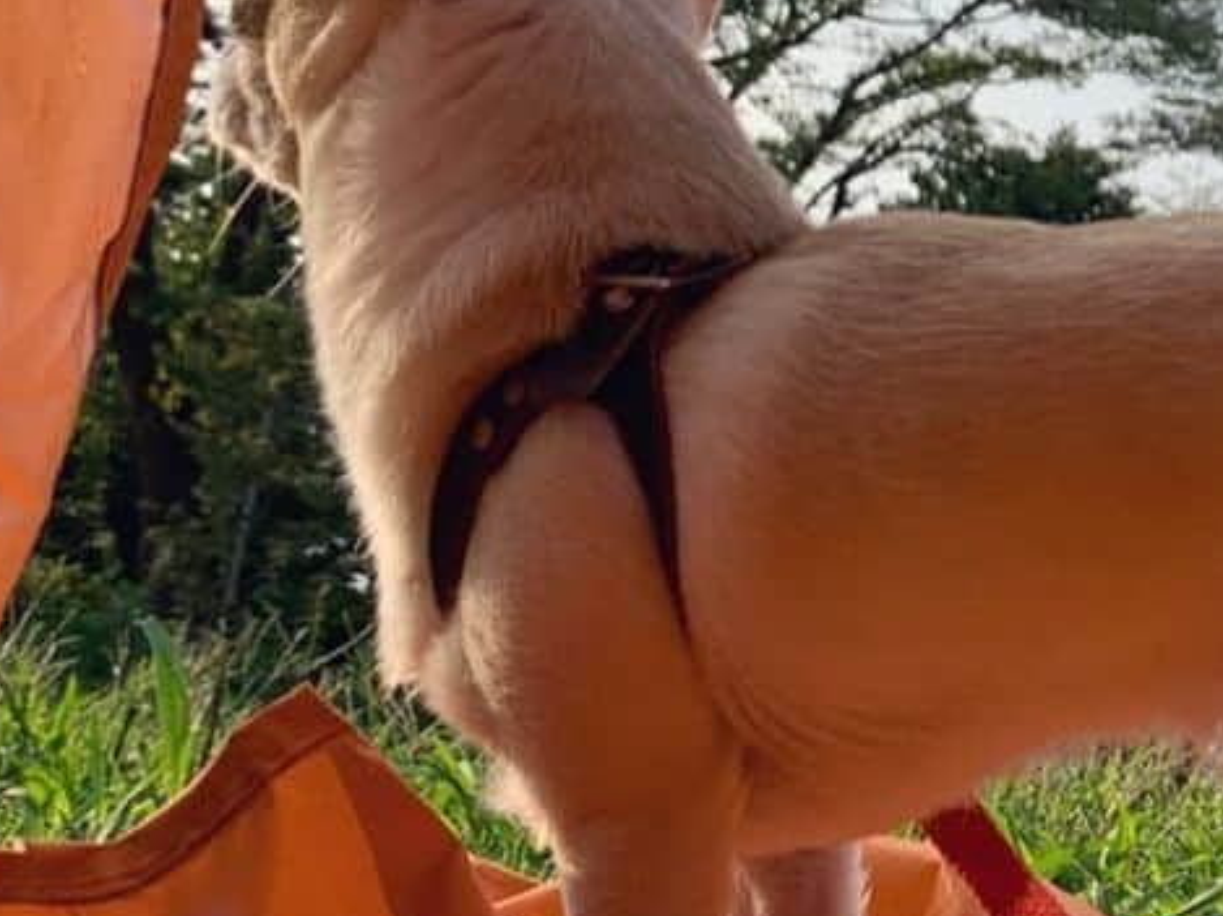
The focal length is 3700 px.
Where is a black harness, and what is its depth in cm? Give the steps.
Position in the image: (582, 377)
Opposite edges: (431, 596), (705, 257)
Span in the image = √((705 - 431)² + (596 - 257)²) = 436 px
Physical span ≈ 8.9 cm
Depth = focal length · physical span / span in the image = 3700 · 8.9 / 436 = 75.5 cm
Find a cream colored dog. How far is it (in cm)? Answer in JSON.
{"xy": [1146, 473], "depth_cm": 69.3}
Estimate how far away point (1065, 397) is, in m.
0.705
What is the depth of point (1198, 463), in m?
0.688
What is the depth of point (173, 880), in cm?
70.0
